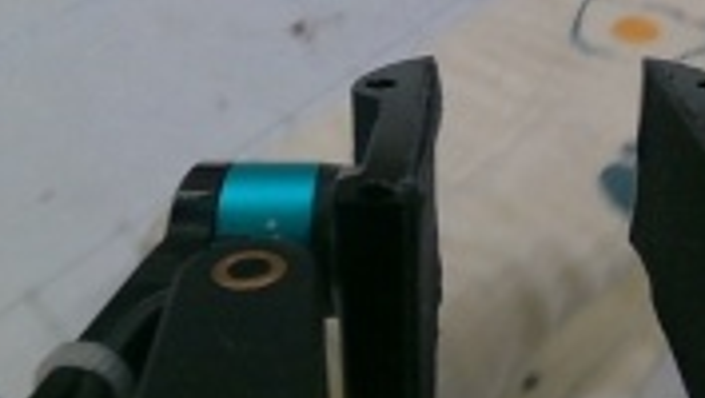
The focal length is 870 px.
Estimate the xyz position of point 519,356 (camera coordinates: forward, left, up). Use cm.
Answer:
(12.0, -2.3, -2.1)

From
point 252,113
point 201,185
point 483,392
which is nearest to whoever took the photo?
point 201,185

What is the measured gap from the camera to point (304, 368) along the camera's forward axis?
0.199 feet

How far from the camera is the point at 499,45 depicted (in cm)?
17.5

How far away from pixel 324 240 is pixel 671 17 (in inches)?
4.99

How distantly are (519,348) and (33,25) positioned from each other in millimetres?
138

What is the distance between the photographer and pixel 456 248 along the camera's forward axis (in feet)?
0.425

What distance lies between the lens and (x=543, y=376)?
132mm

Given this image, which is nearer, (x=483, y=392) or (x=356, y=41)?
(x=483, y=392)

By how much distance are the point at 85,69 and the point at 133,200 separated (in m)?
0.037

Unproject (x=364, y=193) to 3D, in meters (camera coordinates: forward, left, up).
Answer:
(0.074, -0.001, 0.001)

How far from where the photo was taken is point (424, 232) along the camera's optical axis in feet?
0.250

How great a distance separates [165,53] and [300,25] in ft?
0.102

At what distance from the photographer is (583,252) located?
0.431 ft

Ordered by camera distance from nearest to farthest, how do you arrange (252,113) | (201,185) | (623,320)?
(201,185), (623,320), (252,113)

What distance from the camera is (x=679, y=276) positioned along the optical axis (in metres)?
0.086

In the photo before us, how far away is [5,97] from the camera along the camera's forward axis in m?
0.190

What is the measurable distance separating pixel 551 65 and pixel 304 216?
101 millimetres

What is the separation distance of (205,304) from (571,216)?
0.081 m

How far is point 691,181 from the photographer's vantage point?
0.271 ft

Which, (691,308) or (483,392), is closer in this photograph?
(691,308)

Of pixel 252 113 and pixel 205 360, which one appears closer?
pixel 205 360

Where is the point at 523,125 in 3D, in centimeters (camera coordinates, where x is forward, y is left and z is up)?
(15.6, -3.2, 1.3)
